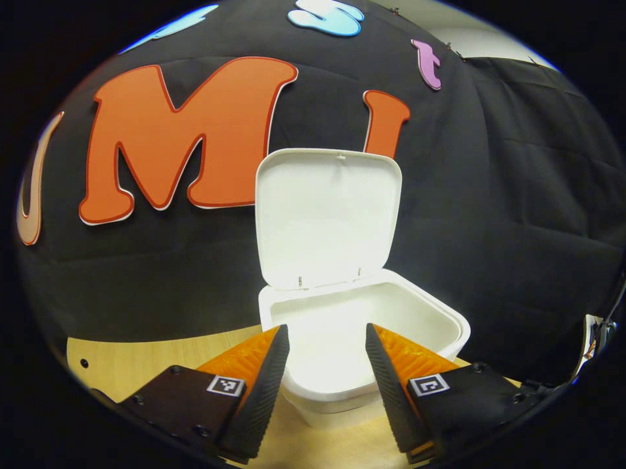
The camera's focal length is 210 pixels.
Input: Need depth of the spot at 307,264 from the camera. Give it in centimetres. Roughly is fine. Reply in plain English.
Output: In this image, the depth of the spot at 307,264 is roughly 25 cm.
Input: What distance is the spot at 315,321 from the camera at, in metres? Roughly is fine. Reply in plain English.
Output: In this image, the depth of the spot at 315,321 is roughly 0.29 m.
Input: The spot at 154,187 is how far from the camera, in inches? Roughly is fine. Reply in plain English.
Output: The estimated depth of the spot at 154,187 from the camera is 10 in.
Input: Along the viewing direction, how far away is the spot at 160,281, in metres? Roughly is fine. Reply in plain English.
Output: The spot at 160,281 appears at a camera distance of 0.31 m.
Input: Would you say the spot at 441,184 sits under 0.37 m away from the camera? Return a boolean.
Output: false
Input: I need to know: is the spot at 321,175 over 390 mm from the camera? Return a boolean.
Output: false
